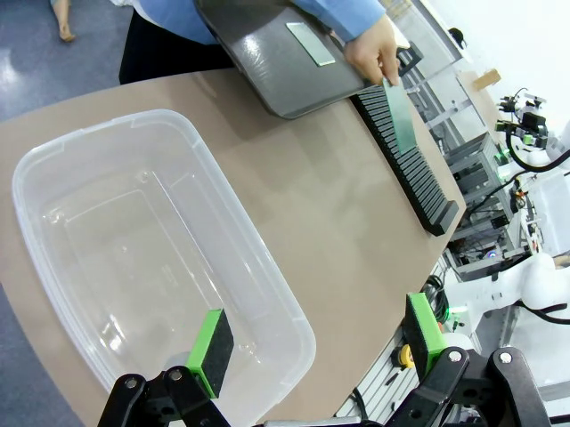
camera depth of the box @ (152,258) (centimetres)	36.9
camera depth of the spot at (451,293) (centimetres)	96.2
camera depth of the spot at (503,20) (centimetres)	268.8
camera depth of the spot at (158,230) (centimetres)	38.5
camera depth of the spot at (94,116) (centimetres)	37.4
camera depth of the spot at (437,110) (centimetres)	345.3
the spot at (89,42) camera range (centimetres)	134.4
